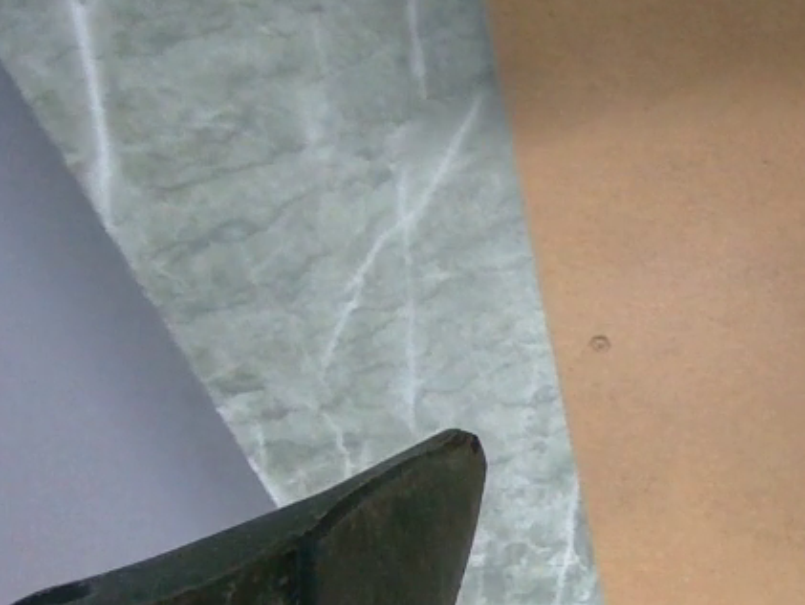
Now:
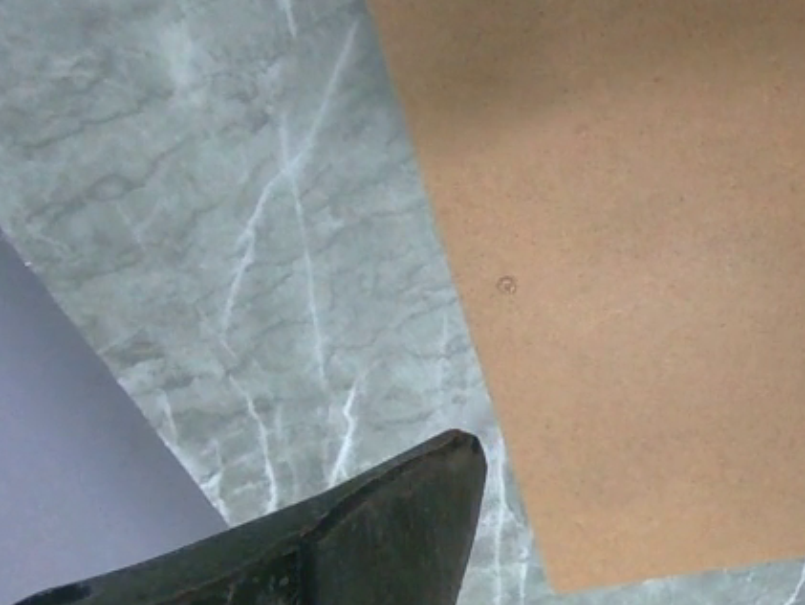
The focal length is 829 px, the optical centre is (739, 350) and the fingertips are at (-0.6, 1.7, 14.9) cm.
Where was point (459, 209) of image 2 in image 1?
[562, 270]
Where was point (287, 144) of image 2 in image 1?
[405, 200]
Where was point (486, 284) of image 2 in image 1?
[580, 341]
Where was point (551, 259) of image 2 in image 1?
[643, 320]
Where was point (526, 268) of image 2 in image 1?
[620, 329]
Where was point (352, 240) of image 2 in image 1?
[455, 291]
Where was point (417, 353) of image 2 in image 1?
[505, 400]
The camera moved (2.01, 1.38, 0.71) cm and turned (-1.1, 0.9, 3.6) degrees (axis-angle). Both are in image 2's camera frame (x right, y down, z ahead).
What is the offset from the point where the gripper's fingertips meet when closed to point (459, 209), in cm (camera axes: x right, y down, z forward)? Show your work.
In image 1: (562, 270)
Lens distortion: small
With the camera's turn undone = (562, 270) rotated by (1.1, -0.9, -3.6) degrees = (543, 265)
Disparity in x = 543 - 459 = 84 px
Pixels from centre = 543 - 739 = -196 px
Depth = (focal length * move right - pixels from centre * move ahead) / disparity = (829 * 2.01 - (-196) * 0.71) / 84 = (1666.29 - (-139.16)) / 84 = 1805.45 / 84 = 21.5 cm
Right of the camera = (x - centre x) * depth / focal length = (459 - 739) * 21.5 / 829 = -7.3 cm
Down from the camera = (y - centre y) * depth / focal length = (209 - 350) * 21.5 / 829 = -3.7 cm
Offset = (right, down, depth) - fingertips = (-7.3, -3.7, 21.5) - (-0.6, 1.7, 14.9) = (-6.7, -5.4, 6.6) cm
Between the fingers? no
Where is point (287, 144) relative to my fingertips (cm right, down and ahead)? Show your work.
In image 1: (405, 200)
Lens distortion: small
With the camera's turn undone = (405, 200) rotated by (1.1, -0.9, -3.6) degrees = (379, 204)
Disparity in x = 379 - 287 = 92 px
Pixels from centre = 379 - 739 = -360 px
Depth = (focal length * move right - pixels from centre * move ahead) / disparity = (829 * 2.01 - (-360) * 0.71) / 92 = (1666.29 - (-255.6)) / 92 = 1921.89 / 92 = 20.9 cm
Right of the camera ~ -11.5 cm
Down from the camera ~ -5.3 cm
Offset = (right, down, depth) - fingertips = (-11.5, -5.3, 20.9) - (-0.6, 1.7, 14.9) = (-10.9, -7.0, 6.0) cm
Between the fingers? no
